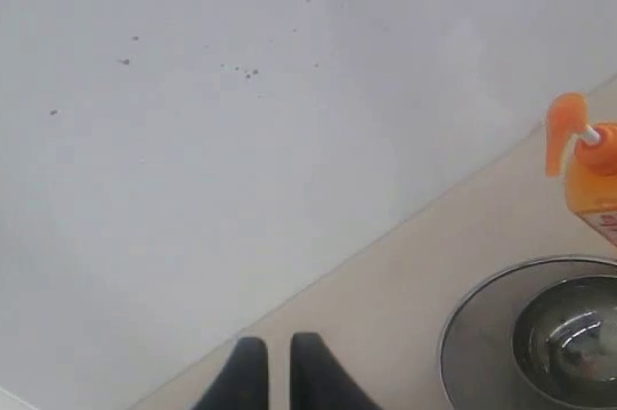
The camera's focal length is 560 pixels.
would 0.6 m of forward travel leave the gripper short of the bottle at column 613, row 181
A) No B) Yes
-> A
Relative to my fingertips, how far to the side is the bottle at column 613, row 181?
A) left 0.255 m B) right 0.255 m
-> B
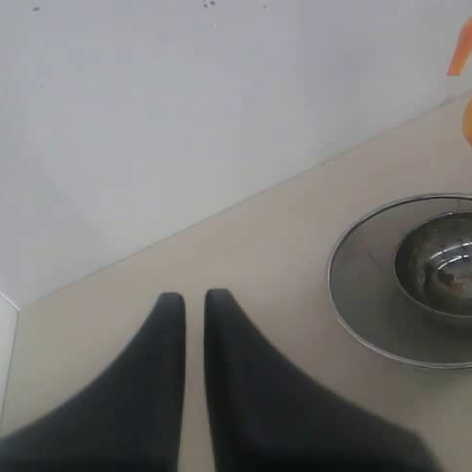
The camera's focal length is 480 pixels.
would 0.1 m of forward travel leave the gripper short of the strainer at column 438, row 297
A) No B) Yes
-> B
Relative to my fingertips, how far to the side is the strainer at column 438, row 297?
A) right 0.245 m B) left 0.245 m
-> A
